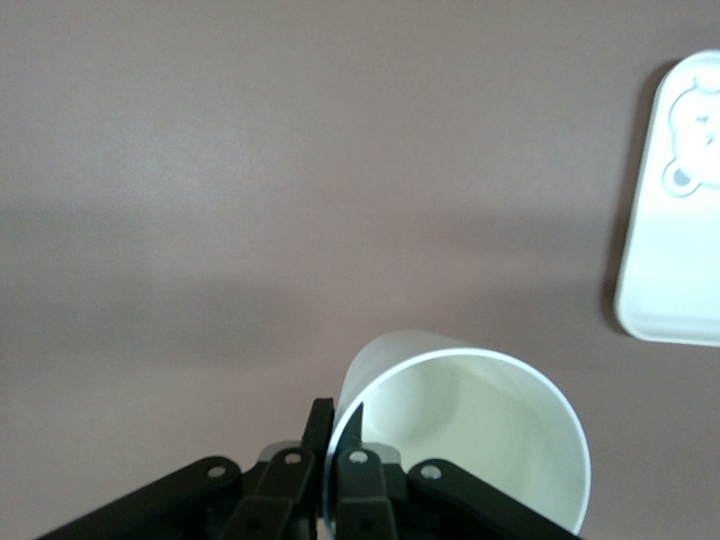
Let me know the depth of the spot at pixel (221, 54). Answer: 32.6 cm or so.
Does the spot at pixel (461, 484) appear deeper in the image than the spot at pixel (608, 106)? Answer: No
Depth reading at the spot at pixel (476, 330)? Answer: I'd estimate 36.6 cm.
